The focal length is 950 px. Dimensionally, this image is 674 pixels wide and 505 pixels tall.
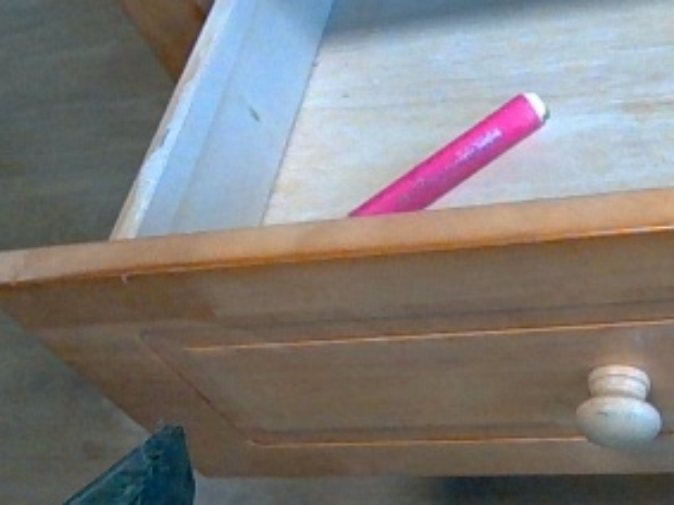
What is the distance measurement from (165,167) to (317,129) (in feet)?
0.35

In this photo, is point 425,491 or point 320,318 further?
point 425,491

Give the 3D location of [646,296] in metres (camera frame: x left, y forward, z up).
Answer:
(-0.079, 0.236, -0.011)

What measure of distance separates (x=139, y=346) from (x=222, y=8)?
0.552 feet

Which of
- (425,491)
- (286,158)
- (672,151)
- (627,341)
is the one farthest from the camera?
(425,491)

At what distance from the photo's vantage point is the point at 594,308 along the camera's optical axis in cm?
24.5

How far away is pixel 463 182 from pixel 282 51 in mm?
116

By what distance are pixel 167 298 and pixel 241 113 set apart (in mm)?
149

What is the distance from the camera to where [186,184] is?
371 millimetres

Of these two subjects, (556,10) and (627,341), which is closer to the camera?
(627,341)

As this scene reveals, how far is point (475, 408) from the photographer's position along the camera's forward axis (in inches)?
11.95

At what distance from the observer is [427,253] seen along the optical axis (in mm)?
239

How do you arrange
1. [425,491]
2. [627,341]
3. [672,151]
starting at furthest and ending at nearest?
[425,491] → [672,151] → [627,341]

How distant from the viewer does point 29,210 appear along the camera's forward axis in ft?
3.51

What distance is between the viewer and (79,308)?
0.984 feet

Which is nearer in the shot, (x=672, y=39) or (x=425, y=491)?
(x=672, y=39)

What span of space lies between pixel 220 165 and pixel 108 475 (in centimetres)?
30.8

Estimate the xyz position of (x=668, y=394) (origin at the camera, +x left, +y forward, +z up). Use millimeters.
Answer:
(-98, 273, -42)

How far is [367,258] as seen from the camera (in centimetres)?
24.7

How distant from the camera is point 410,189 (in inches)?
15.41

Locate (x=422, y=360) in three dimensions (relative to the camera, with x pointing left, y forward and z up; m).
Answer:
(-0.026, 0.285, -0.032)

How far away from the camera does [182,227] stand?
36.4 cm

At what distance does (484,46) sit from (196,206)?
0.16 meters
